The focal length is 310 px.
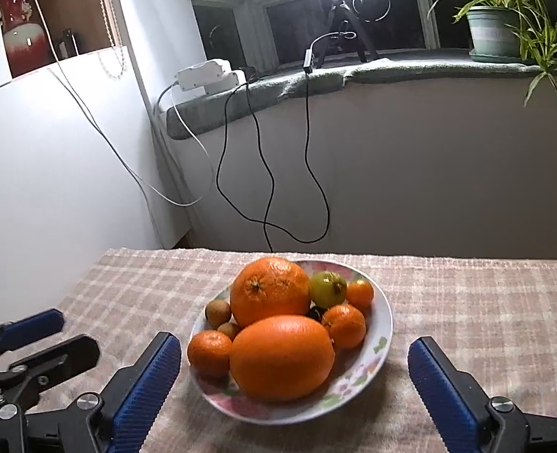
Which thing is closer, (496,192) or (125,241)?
(496,192)

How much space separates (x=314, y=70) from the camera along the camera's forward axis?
1.815 ft

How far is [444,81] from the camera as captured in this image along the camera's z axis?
445 mm

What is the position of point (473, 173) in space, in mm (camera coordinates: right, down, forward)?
(369, -109, 508)

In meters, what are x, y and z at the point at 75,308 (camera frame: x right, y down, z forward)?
(-0.330, 0.123, 0.415)

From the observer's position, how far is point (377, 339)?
22.5 cm

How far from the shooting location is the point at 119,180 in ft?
2.047

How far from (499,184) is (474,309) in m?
0.384

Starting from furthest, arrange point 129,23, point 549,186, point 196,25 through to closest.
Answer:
1. point 196,25
2. point 129,23
3. point 549,186

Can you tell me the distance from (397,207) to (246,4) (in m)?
1.122

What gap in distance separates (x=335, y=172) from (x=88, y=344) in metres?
0.552

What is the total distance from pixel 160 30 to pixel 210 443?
0.893 metres

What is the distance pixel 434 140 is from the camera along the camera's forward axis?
1.665 ft

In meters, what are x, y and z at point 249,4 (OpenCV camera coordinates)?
(-0.136, -0.968, 1.107)

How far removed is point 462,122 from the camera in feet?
1.534

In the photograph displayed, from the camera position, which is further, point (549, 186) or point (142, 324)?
point (549, 186)

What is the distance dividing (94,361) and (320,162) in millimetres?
549

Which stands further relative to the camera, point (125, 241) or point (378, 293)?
point (125, 241)

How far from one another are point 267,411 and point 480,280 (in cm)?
24.7

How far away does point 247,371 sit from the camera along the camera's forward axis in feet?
0.648

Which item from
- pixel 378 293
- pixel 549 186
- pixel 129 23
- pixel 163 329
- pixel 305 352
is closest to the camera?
pixel 305 352

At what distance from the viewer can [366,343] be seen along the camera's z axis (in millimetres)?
231

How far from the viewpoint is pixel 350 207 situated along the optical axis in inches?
25.48
